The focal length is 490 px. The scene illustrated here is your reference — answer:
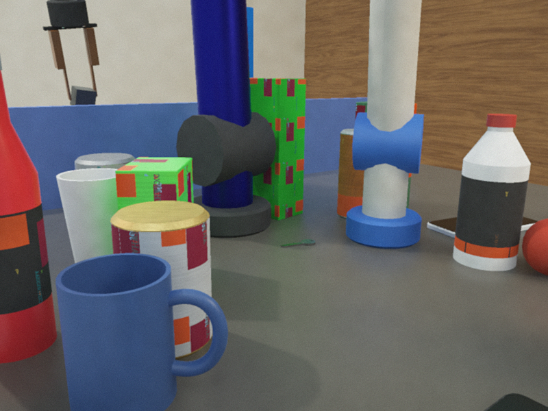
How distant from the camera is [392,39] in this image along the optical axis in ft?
1.80

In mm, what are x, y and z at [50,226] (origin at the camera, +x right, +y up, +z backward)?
(-321, -30, -702)

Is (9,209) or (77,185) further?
(77,185)

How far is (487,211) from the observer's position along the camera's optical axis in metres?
0.54

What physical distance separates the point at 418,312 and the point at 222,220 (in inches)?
11.48

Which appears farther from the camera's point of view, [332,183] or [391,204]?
[332,183]

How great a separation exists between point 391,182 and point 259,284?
0.734ft

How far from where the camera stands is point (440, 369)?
366 mm

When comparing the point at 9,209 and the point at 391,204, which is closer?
the point at 9,209

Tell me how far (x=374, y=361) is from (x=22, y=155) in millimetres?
305

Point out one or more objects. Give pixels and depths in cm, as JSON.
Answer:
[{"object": "cup", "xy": [89, 209], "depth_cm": 50.2}, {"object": "cube", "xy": [82, 96], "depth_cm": 89.2}, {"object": "bottle", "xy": [492, 198], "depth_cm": 53.4}, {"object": "key", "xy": [303, 242], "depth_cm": 63.2}]

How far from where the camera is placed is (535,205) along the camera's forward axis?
84.0 centimetres

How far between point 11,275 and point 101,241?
0.532 ft

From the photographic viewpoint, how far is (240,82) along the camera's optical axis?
0.64 m

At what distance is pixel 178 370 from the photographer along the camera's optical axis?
0.32 m

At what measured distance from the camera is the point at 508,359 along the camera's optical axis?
379 mm

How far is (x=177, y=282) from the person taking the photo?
35.6 centimetres

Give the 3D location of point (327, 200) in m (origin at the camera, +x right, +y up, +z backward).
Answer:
(0.094, 0.009, -0.862)
